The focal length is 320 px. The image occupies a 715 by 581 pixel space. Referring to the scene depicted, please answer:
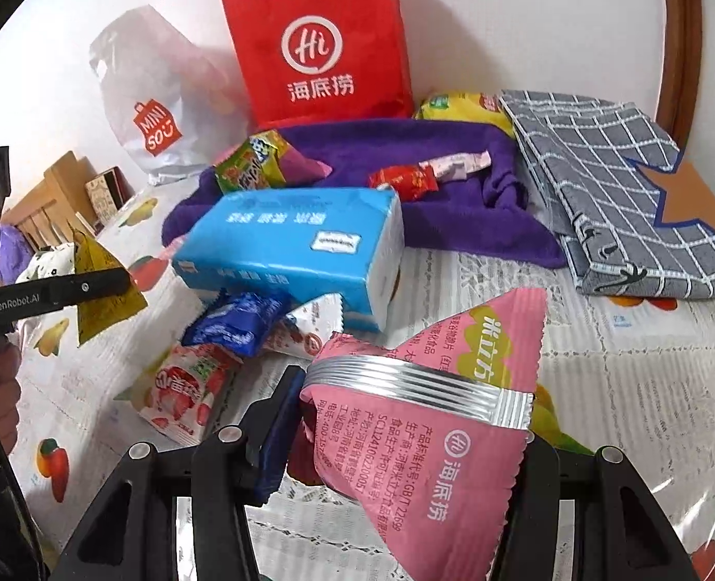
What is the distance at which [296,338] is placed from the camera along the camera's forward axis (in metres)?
0.18

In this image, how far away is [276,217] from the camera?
20.5 cm

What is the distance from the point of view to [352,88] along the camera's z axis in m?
0.35

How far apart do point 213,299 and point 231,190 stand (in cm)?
10.3

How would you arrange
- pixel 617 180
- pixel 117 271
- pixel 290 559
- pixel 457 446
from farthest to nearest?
pixel 617 180, pixel 117 271, pixel 290 559, pixel 457 446

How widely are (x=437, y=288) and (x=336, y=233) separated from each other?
0.08 meters

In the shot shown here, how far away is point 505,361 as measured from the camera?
0.07 m

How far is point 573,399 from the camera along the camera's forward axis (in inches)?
5.77

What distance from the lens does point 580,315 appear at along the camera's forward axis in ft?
0.60

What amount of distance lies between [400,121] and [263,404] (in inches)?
14.94

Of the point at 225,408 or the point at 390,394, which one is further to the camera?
the point at 225,408

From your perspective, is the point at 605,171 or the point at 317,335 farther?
the point at 605,171

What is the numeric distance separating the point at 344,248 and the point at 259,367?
0.318 feet

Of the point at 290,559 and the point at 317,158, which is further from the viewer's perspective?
the point at 317,158

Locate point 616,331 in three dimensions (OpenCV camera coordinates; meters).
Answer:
(0.178, 0.029, 0.166)

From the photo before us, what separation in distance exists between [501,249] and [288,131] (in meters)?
0.34

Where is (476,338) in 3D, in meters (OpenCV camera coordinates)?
(0.031, 0.013, 0.079)

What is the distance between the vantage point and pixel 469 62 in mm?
378

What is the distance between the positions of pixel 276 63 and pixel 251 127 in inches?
4.99

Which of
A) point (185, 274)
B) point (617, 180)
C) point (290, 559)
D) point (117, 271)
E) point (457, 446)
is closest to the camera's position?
point (457, 446)

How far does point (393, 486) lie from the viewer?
2.55 inches

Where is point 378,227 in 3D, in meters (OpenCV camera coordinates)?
(0.012, -0.037, 0.185)

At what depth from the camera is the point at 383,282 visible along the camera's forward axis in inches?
7.61
